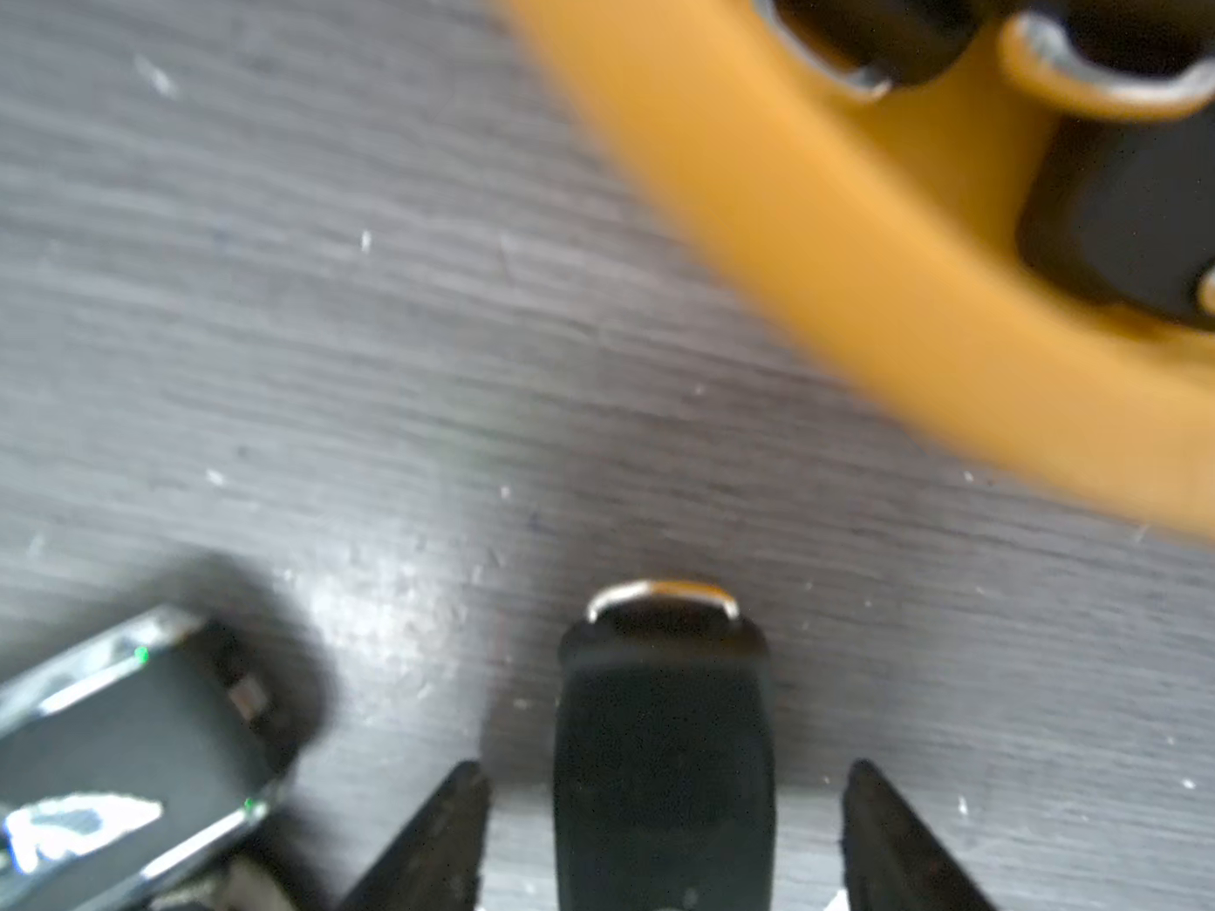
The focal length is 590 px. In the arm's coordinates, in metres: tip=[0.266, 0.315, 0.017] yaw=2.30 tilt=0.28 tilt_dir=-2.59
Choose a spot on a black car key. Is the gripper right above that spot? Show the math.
Black car key: at (663, 727)
Spot straight below the gripper: (685, 787)
Error right in the picture ≈ -0.003 m
Error up in the picture ≈ 0.019 m
Picture right, in the arm's axes = (cos(yaw), sin(yaw)) = (cos(2.30), sin(2.30)) = (-0.666, 0.746)
Picture up, in the arm's axes = (-sin(yaw), cos(yaw)) = (-0.746, -0.666)
Move = error right × picture right + error up × picture up = -0.003 × (-0.666, 0.746) + 0.019 × (-0.746, -0.666) = (-0.012, -0.015) m
New position = tip + move = (0.266, 0.315) + (-0.012, -0.015) = (0.254, 0.300) m
Length of the move = √((-0.012)² + (-0.015)²) = 0.019 m
Lined up (within 0.02 m)? 0.019 < 0.02, so yes
